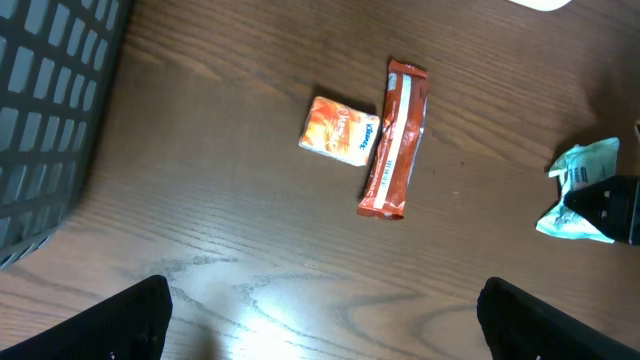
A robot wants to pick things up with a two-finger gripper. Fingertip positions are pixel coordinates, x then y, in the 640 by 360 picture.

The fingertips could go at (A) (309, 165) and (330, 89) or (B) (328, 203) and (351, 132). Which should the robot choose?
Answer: A

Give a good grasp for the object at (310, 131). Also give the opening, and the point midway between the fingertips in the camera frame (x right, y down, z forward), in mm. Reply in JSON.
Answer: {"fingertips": [[326, 166], [347, 100]], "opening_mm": 76, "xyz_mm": [16, -52, 356]}

